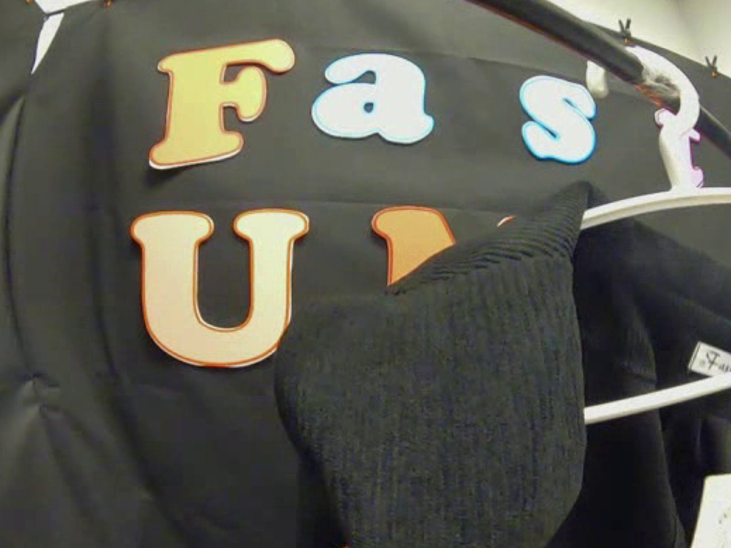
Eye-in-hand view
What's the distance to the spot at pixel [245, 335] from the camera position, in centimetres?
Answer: 77.2
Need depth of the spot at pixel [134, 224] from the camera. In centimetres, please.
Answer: 75.8
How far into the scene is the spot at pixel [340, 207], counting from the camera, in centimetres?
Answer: 80.1
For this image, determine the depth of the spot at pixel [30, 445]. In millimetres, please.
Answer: 591
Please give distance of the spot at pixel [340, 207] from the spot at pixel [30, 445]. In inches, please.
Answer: 30.1
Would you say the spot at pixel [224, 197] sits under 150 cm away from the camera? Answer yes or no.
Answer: yes
